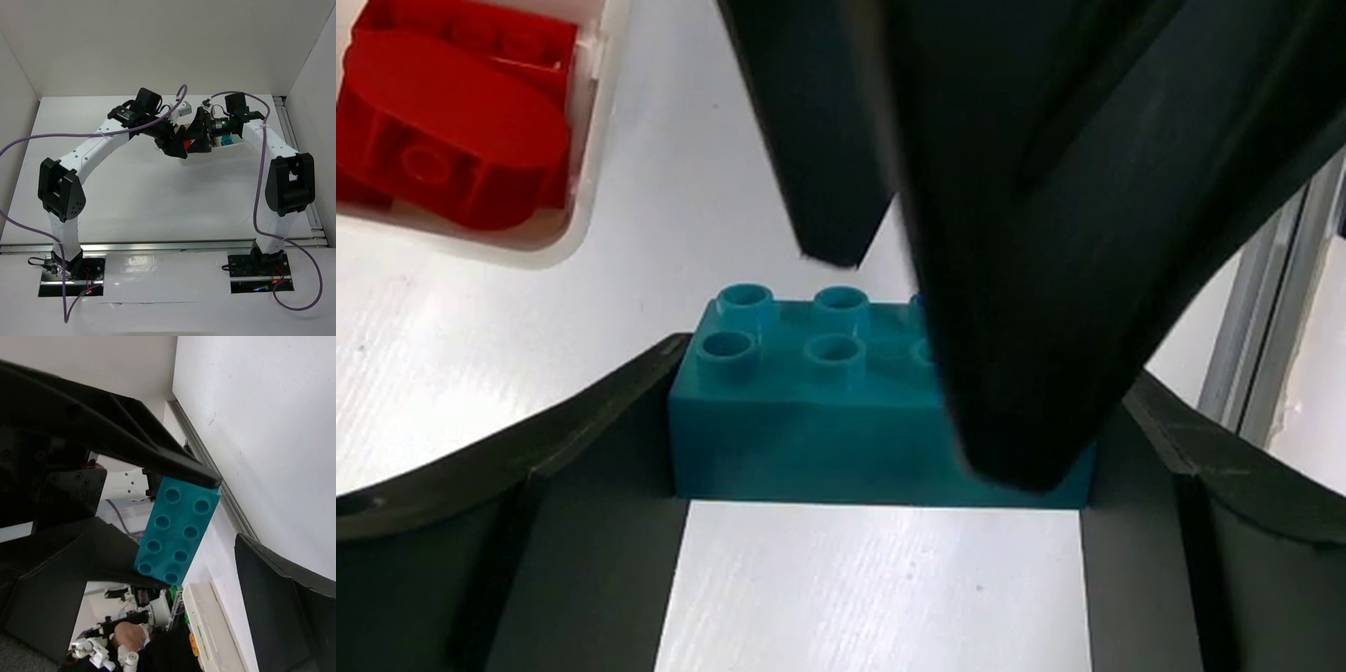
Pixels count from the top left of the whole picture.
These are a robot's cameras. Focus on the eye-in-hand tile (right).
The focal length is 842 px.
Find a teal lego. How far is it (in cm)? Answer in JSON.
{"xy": [845, 411], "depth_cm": 12.2}
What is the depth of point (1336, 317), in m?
0.442
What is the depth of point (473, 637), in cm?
7.4
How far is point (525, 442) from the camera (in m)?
0.096
